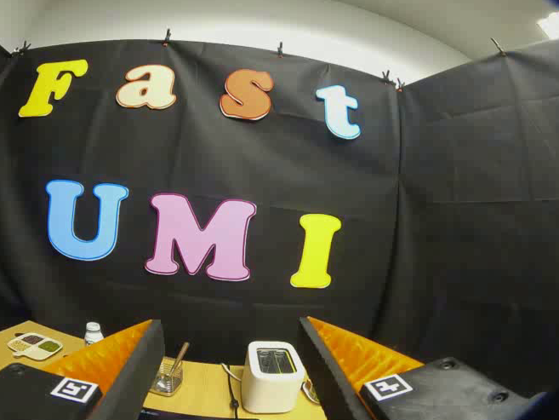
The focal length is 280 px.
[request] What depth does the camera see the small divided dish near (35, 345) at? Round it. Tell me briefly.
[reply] The depth of the small divided dish near (35, 345) is 50 cm.
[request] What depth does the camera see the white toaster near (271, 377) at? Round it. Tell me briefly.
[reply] The depth of the white toaster near (271, 377) is 50 cm.
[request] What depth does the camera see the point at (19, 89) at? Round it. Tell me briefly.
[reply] The depth of the point at (19, 89) is 67 cm.
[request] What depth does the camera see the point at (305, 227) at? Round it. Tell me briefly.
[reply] The depth of the point at (305, 227) is 103 cm.
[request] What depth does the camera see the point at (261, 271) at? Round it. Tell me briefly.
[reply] The depth of the point at (261, 271) is 97 cm.
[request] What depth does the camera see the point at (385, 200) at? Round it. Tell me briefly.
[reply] The depth of the point at (385, 200) is 113 cm.
